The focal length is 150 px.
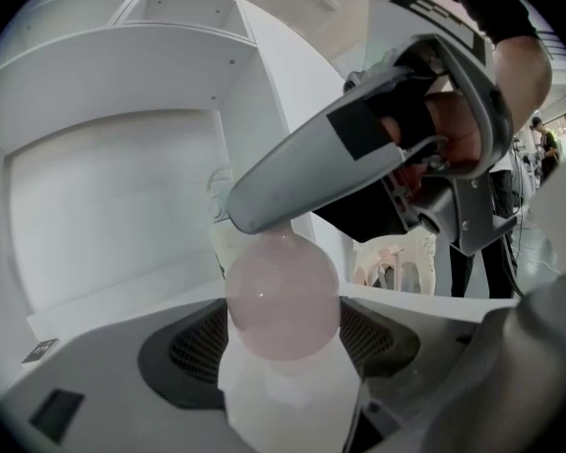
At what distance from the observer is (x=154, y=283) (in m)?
0.281

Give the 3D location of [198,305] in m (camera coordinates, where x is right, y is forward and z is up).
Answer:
(-0.043, 0.064, -0.040)

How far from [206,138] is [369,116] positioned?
0.489m

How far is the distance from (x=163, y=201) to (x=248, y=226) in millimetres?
385

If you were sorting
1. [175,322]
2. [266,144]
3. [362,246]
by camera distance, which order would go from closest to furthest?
1. [175,322]
2. [266,144]
3. [362,246]

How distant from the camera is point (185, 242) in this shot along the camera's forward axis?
0.345 m

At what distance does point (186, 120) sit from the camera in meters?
0.342

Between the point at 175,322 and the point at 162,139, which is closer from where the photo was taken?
the point at 175,322

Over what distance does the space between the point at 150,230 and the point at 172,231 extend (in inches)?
2.25

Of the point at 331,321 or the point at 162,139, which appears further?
the point at 162,139

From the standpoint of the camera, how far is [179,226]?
0.338 metres

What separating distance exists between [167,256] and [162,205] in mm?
131

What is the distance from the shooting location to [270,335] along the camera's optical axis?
0.069m

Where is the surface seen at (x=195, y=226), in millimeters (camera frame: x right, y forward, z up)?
(-234, 363, 2)

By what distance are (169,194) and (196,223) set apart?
10.3 centimetres

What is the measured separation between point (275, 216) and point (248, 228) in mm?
15

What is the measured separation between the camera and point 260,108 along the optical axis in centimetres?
25.4

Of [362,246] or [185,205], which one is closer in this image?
[185,205]

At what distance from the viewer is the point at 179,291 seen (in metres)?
0.320

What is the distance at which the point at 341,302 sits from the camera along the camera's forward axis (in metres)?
0.076

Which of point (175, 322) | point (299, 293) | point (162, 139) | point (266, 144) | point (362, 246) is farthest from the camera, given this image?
point (362, 246)

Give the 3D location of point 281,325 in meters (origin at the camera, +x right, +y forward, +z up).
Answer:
(-0.001, 0.068, -0.051)

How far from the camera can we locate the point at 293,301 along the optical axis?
0.068 meters
